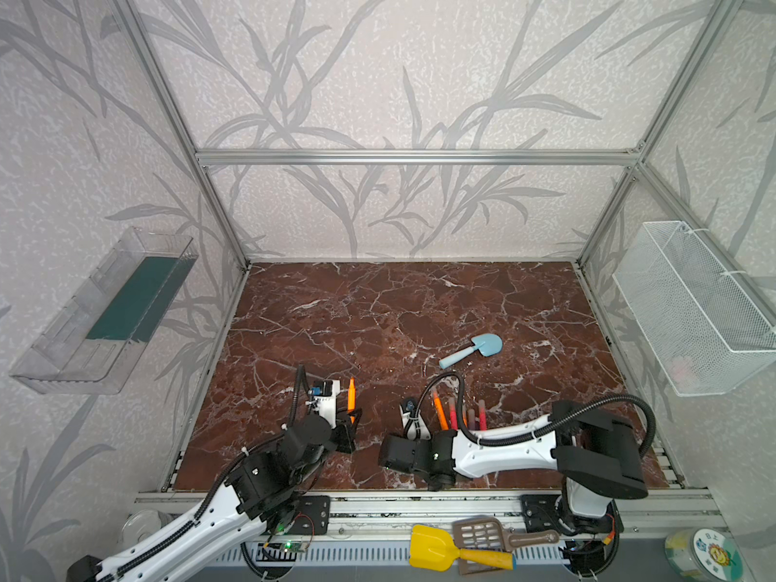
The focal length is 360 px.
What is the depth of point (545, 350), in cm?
101.8
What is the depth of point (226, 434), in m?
0.87
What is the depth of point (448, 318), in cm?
109.4
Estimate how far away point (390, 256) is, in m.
1.27
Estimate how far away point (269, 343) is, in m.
1.03
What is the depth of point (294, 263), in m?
1.24
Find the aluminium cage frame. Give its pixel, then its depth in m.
(429, 504), 0.779 m
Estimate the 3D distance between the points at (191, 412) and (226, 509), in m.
0.51
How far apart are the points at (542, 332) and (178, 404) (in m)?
1.02
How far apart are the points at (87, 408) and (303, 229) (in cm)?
72.2
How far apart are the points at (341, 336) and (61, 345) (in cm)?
59.9
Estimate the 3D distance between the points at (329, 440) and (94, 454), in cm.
44.5
